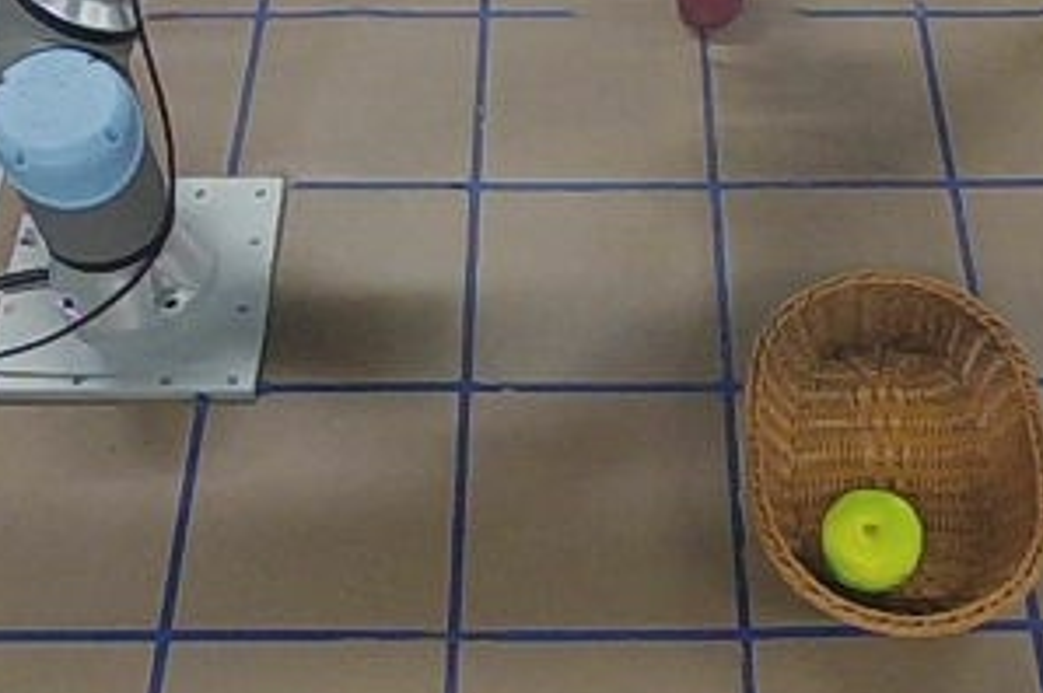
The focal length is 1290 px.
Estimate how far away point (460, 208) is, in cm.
128.5
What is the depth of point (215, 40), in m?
1.40
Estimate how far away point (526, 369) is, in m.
1.19
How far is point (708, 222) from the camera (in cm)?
127.6
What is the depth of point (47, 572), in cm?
109.2
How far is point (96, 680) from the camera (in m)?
1.04
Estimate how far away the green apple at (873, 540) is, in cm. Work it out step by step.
Actual size: about 7.6 cm
Opposite edges: (824, 540), (922, 540)
Size in pixels = 922 - 824 = 98 px
Distance = focal length * actual size / size in pixels = 1290 * 7.6 / 98 = 100.0 cm
